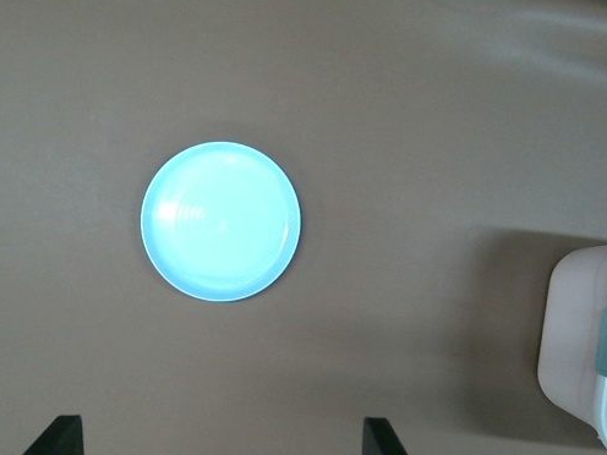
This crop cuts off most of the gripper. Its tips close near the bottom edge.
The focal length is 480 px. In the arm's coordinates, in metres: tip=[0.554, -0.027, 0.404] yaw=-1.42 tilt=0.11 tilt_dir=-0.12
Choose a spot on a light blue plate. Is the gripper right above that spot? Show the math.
Light blue plate: pixel (219, 223)
Going straight down, the gripper lands at: (235, 322)
Offset right in the picture ~ -0.015 m
Offset up in the picture ~ 0.119 m
Picture right, in the arm's axes = (cos(yaw), sin(yaw)) = (cos(-1.42), sin(-1.42)) = (0.150, -0.989)
Picture up, in the arm's axes = (-sin(yaw), cos(yaw)) = (0.989, 0.150)
Move = offset right * picture right + offset up * picture up = -0.015 * (0.150, -0.989) + 0.119 * (0.989, 0.150) = (0.115, 0.033) m
New position = tip + move = (0.554, -0.027) + (0.115, 0.033) = (0.669, 0.006) m
Length of the move = sqrt(0.115**2 + 0.033**2) = 0.120 m
Lined up (within 0.02 m)? 0.120 >= 0.02, so no
